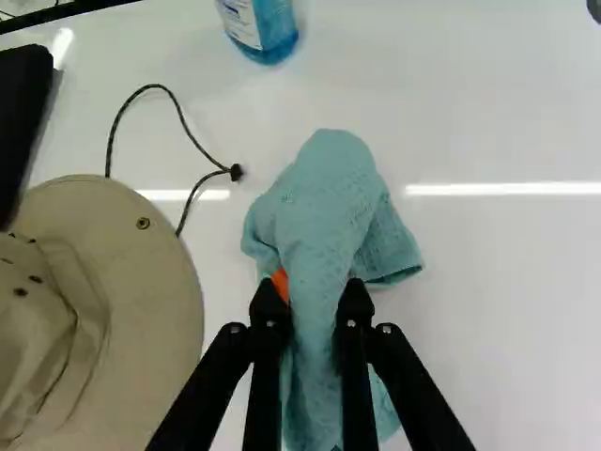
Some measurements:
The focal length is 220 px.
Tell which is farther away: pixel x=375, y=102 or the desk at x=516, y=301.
My answer is pixel x=375, y=102.
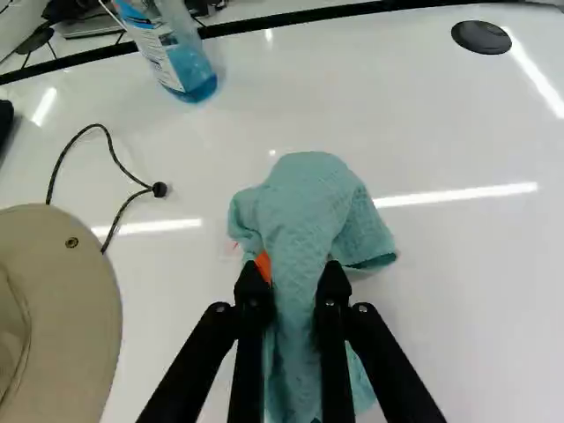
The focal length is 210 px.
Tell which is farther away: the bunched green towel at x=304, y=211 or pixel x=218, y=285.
My answer is pixel x=218, y=285.
